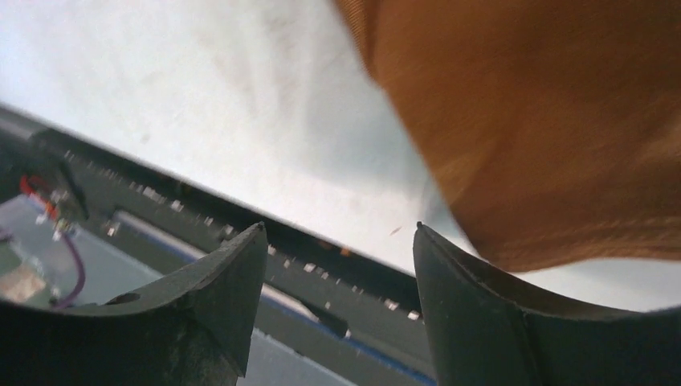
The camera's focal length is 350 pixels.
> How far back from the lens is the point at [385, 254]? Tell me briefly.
The estimated depth of the point at [385, 254] from the camera is 0.176 metres.
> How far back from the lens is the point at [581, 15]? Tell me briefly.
The estimated depth of the point at [581, 15] from the camera is 0.084 metres.
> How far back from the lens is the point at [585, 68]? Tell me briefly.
The estimated depth of the point at [585, 68] from the camera is 0.087 metres.
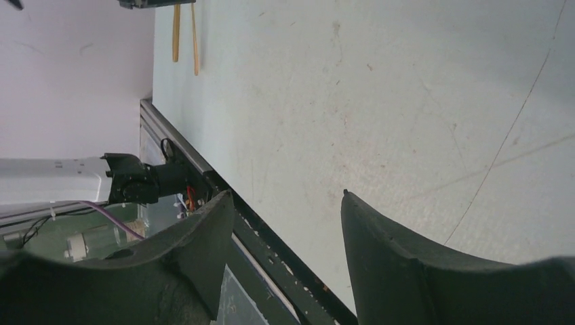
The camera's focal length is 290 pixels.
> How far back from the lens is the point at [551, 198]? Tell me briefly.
The estimated depth of the point at [551, 198] from the camera is 0.181 metres.
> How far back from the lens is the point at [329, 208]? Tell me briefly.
The estimated depth of the point at [329, 208] from the camera is 0.323 metres.
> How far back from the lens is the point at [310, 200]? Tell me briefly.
The estimated depth of the point at [310, 200] from the camera is 0.343 metres.
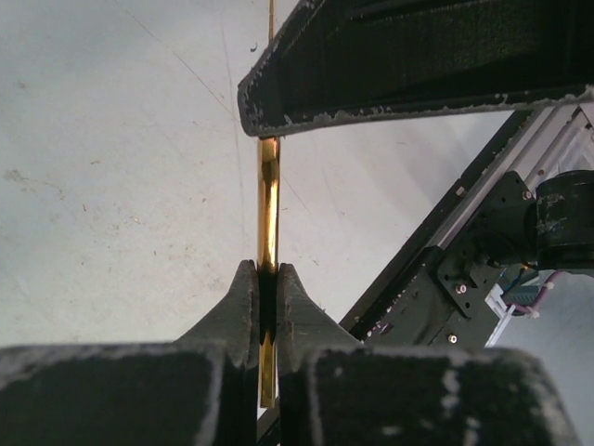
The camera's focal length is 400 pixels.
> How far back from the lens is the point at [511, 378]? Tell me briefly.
The estimated depth of the point at [511, 378] from the camera is 0.033 metres.
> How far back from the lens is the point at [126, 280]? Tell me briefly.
The estimated depth of the point at [126, 280] from the camera is 0.300 metres.
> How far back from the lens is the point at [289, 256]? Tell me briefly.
The estimated depth of the point at [289, 256] from the camera is 0.366 metres.
